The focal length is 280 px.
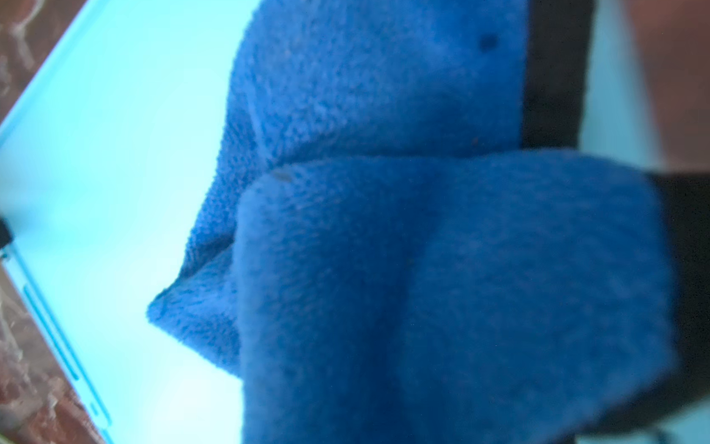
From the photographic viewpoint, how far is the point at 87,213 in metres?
0.13

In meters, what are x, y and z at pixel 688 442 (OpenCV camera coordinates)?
(0.084, 0.051, 0.074)

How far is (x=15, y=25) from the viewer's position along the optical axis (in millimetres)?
115

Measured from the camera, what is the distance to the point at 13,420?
26.9 cm

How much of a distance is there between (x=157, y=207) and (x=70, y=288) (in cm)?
9.8

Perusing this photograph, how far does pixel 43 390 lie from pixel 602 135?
0.36 metres

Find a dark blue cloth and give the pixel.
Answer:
[392,268]

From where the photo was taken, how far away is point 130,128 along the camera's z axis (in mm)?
108

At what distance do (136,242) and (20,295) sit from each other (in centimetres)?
14.0

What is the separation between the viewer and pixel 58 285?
0.531 feet

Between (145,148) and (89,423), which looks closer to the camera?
(145,148)

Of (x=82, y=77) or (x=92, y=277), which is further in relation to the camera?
(x=92, y=277)

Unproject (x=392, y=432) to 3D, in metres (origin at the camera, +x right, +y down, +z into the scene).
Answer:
(0.007, 0.035, 0.052)

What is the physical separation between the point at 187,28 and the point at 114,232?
0.09 metres

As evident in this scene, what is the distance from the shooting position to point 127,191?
0.12 meters

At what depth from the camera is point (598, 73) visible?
0.06 m

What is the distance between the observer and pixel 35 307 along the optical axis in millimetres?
176

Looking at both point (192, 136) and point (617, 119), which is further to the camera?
point (192, 136)
